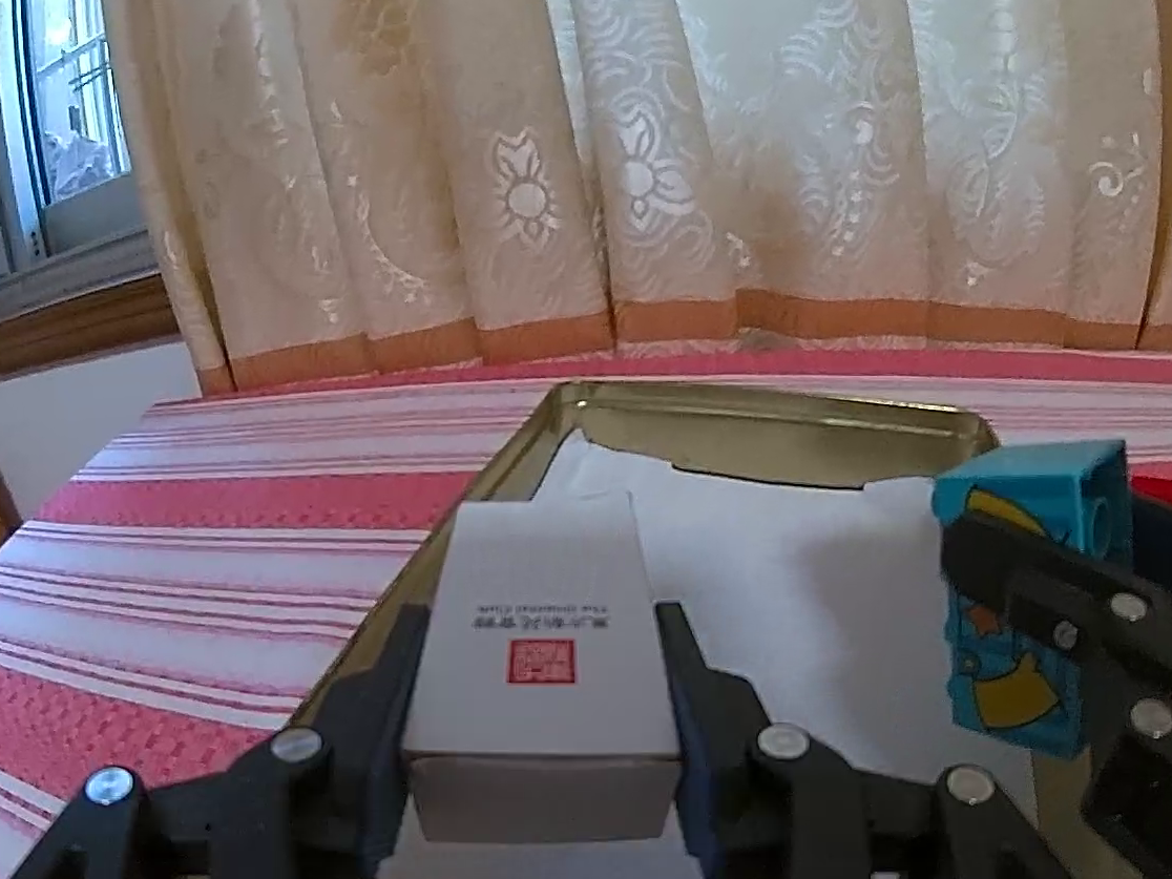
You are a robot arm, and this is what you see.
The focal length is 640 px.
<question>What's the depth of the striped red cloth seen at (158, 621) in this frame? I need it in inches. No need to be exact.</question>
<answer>~10 in</answer>
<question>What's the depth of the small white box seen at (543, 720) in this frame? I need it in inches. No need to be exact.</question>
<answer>~3 in</answer>
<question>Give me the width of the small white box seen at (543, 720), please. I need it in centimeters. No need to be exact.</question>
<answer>~4 cm</answer>
